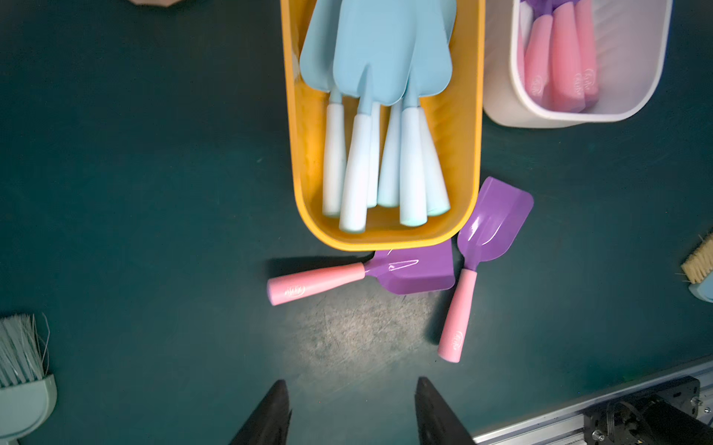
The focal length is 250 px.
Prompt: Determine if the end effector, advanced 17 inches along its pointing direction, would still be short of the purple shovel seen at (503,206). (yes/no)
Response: no

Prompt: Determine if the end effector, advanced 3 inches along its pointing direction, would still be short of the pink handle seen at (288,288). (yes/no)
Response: yes

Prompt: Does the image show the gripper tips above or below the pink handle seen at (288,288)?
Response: below

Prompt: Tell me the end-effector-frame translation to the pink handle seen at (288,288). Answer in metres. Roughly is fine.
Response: left: 0.06 metres / down: 0.07 metres / forward: 0.14 metres

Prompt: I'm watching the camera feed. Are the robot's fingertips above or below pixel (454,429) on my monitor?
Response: above

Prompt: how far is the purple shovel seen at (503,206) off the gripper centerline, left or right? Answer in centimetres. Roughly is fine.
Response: right: 18 centimetres

